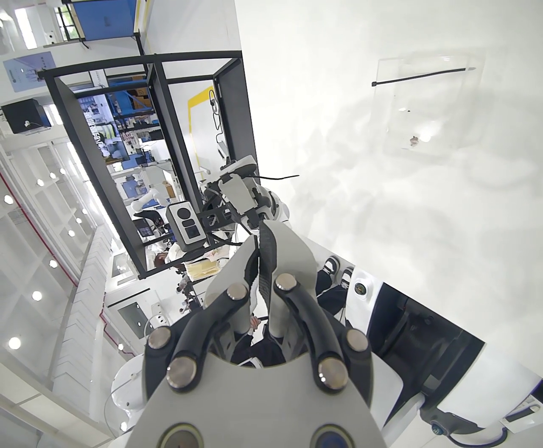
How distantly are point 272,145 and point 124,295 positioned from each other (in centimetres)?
522.2

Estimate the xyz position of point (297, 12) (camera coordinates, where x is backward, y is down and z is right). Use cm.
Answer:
(-31.0, -35.7, 5.5)

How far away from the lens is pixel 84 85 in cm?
305.2

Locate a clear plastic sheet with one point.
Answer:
(450, 118)

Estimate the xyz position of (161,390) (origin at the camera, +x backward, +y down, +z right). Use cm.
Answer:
(-5.5, 4.5, -2.8)

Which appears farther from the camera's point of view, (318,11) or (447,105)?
(318,11)

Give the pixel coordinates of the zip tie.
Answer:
[277, 178]

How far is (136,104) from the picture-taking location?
357.4 cm

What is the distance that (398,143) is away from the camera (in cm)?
26.8

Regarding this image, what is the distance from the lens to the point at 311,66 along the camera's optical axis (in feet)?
1.095

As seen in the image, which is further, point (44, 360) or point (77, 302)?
point (77, 302)

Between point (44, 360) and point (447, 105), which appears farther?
point (44, 360)

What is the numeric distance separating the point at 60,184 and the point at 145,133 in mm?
2340

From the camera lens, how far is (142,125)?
376.2cm

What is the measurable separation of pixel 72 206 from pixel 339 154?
618.7cm

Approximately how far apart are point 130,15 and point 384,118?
4.402 metres

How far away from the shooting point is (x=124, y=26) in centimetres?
279.5

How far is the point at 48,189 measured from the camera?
401.7 cm

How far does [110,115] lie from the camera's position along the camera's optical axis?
11.214 feet
